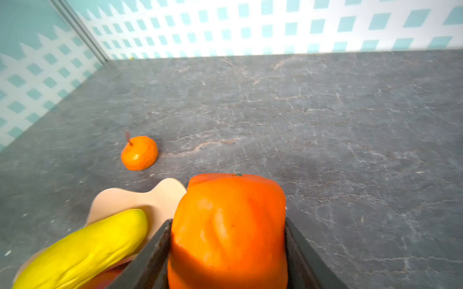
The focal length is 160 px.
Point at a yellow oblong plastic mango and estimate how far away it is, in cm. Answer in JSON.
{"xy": [94, 248], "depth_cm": 16.6}
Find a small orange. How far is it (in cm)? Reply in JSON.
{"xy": [139, 155], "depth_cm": 28.2}
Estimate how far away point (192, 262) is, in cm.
7.0
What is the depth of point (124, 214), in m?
0.193
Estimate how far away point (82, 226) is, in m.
0.268
